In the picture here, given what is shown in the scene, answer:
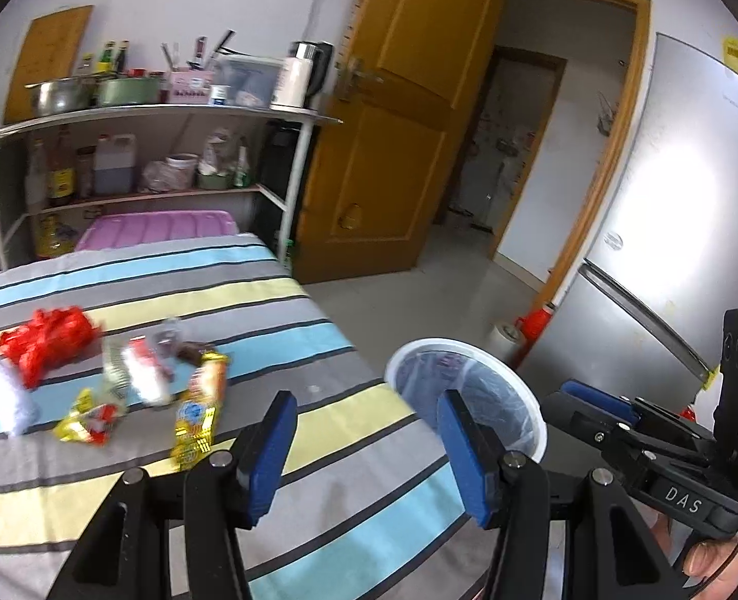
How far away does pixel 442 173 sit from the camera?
1.528 metres

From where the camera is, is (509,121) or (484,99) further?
(509,121)

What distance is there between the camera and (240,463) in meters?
0.071

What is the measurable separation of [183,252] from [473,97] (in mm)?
1567

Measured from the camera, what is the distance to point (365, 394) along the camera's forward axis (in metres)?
0.288

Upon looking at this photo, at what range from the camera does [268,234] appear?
4.100 feet

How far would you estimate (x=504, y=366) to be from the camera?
455 mm

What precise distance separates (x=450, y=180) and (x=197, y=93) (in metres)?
2.548

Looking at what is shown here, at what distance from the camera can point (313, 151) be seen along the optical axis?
106.9 cm

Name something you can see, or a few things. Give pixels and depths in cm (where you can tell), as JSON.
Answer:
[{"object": "crumpled red plastic bag", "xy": [47, 342]}, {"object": "clear bag", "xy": [470, 397]}, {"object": "gold foil snack packet", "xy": [199, 414], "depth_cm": 20.0}]

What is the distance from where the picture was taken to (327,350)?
325 mm

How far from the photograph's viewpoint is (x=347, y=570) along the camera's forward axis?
0.475 feet

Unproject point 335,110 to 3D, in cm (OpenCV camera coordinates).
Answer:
(-11.7, -68.1, 98.3)

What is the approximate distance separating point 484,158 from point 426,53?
2.419m

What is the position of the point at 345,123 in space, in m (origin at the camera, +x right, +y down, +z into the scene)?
(-0.084, -0.658, 1.042)

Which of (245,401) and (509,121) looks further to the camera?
(509,121)

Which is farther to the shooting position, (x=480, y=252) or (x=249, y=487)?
(x=480, y=252)

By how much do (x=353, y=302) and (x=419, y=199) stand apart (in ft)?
2.076
